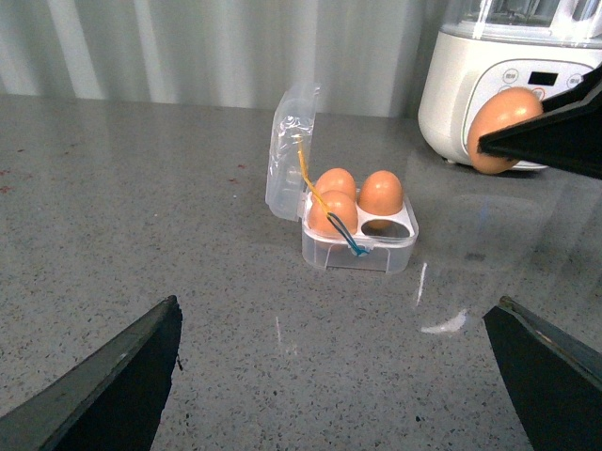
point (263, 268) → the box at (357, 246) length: 3.3 in
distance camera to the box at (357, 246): 11.9 in
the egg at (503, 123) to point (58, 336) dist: 12.4 in
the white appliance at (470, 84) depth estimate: 18.1 in
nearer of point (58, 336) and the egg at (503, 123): the egg at (503, 123)
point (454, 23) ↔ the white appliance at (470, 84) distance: 5.6 in
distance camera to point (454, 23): 21.1 in
